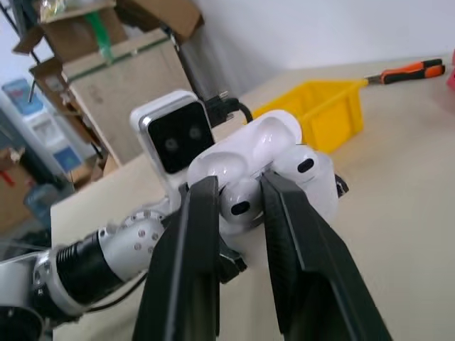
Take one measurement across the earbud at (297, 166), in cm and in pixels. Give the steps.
Real span ≈ 1.5 cm
Opposite edges: (286, 151), (308, 180)
Span in pixels = √((308 − 286)² + (180 − 151)²) = 36 px
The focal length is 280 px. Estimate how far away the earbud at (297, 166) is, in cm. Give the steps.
Distance = focal length × real span / span in pixels = 280 × 1.5 / 36 = 11.7 cm
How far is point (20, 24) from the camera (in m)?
1.076
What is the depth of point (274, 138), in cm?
11.9
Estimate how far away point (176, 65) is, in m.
0.981
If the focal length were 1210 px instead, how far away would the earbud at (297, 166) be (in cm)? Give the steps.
Distance = focal length × real span / span in pixels = 1210 × 1.5 / 36 = 50.4 cm
